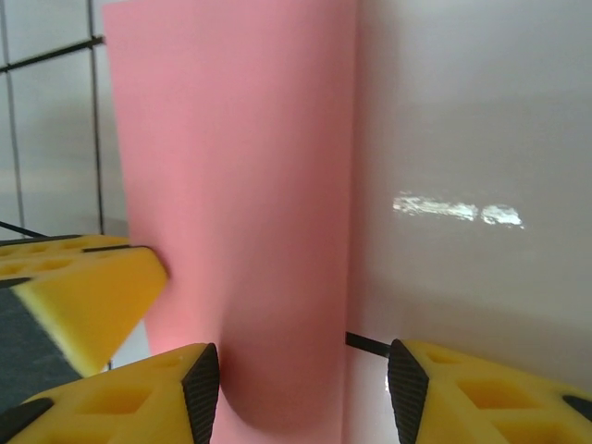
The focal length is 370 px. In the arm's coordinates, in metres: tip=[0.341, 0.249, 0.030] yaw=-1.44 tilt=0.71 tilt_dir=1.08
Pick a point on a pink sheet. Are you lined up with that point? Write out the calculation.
Pink sheet: at (233, 90)
Where the gripper would land if it went straight down: (321, 349)
Error right in the picture ≈ -0.019 m
Error up in the picture ≈ 0.070 m
Picture right, in the arm's axes = (cos(yaw), sin(yaw)) = (cos(-1.44), sin(-1.44)) = (0.130, -0.991)
Picture up, in the arm's axes = (-sin(yaw), cos(yaw)) = (0.991, 0.130)
Move = error right × picture right + error up × picture up = -0.019 × (0.130, -0.991) + 0.070 × (0.991, 0.130) = (0.067, 0.028) m
Target = tip + move = (0.341, 0.249) + (0.067, 0.028) = (0.408, 0.277) m
Length of the move = √(0.067² + 0.028²) = 0.073 m
Lined up (within 0.02 m)? 0.073 ≥ 0.02, so no
